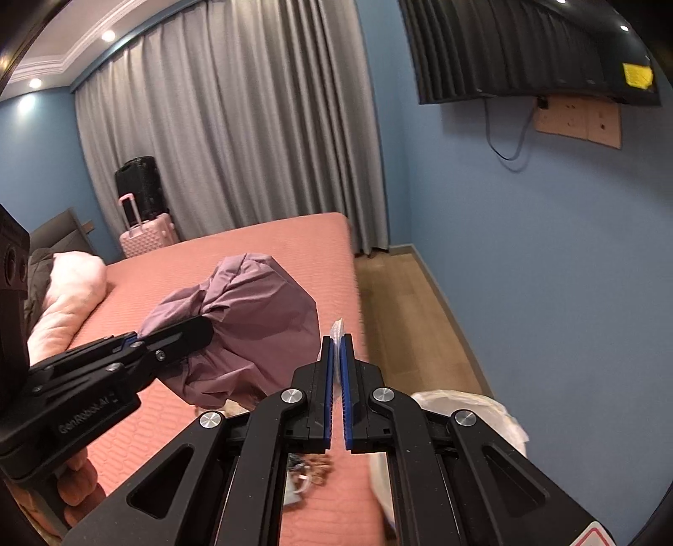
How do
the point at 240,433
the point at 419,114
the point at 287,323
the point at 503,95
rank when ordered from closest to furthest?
1. the point at 240,433
2. the point at 287,323
3. the point at 503,95
4. the point at 419,114

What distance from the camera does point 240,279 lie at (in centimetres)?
14.3

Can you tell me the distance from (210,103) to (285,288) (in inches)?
70.47

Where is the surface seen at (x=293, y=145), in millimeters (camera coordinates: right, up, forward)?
(-267, 837, 1425)

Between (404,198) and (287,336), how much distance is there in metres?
1.634

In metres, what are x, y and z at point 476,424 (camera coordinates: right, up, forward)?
(0.041, -0.042, 0.061)

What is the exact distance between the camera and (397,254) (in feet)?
5.978

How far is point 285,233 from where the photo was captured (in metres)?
1.145

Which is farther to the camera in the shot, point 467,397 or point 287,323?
point 467,397

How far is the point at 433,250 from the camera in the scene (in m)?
1.353

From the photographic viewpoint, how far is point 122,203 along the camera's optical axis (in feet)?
4.379

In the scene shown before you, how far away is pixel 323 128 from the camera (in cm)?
137.0

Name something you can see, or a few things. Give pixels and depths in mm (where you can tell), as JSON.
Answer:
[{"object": "white-lined trash bin", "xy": [494, 421]}, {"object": "clear plastic packet", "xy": [337, 328]}, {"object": "pale pink pillow", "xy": [72, 290]}, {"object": "pink suitcase", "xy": [147, 235], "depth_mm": 1463}]

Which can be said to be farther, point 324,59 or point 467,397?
point 324,59

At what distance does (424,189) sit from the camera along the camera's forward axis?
1.290 metres

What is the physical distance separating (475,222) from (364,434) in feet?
3.070

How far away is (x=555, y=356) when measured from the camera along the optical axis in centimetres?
44.9

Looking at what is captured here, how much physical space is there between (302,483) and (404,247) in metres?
1.677
